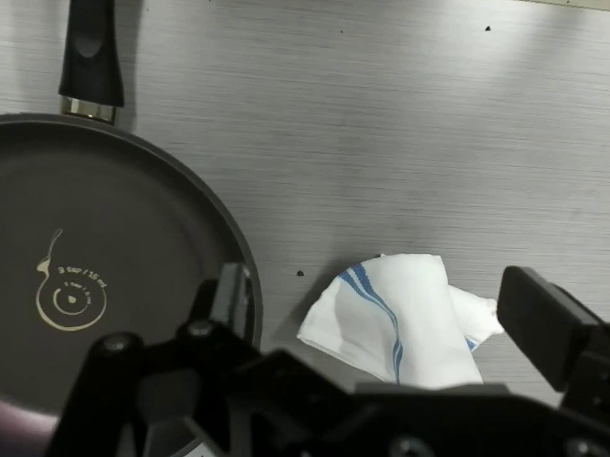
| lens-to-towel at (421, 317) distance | 39.0 centimetres. |
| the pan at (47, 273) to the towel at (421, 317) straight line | 31.7 centimetres. |
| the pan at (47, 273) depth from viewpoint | 38.7 centimetres. |
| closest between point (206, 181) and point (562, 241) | Point (206, 181). |
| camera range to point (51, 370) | 40.9 centimetres. |
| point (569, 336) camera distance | 13.0 centimetres. |
